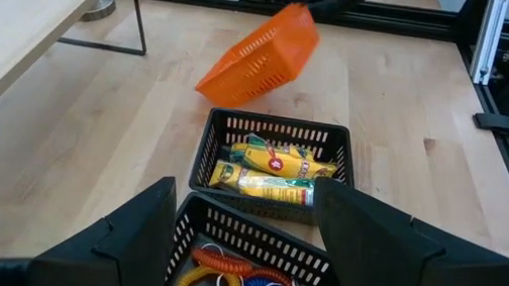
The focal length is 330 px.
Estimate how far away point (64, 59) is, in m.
0.53
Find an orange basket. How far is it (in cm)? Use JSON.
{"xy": [264, 62], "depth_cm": 36.0}
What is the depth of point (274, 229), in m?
0.28
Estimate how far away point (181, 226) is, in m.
0.30
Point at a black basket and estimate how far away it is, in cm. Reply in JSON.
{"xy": [324, 137], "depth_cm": 37.1}
